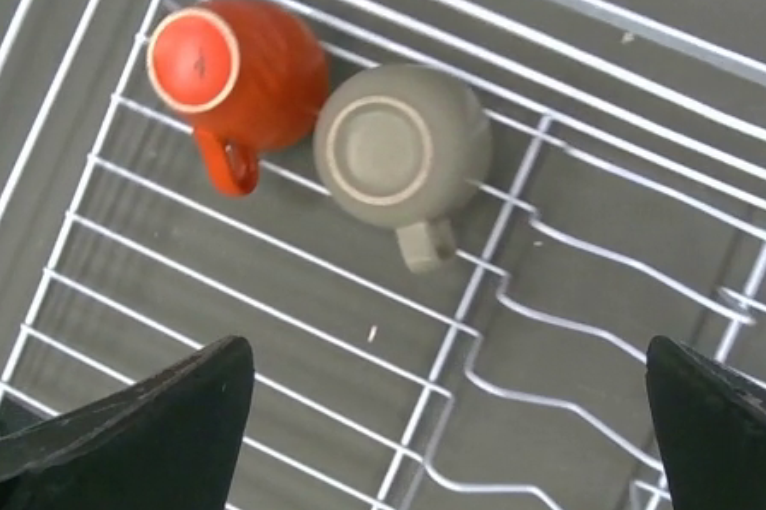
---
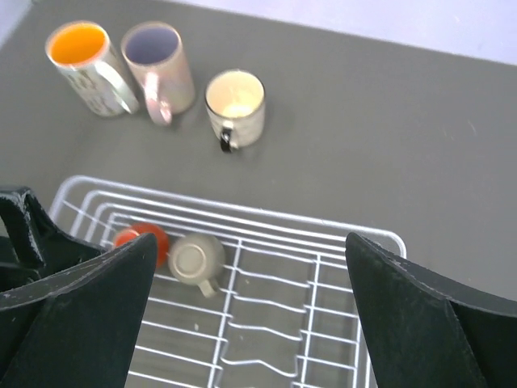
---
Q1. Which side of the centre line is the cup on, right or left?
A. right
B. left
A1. B. left

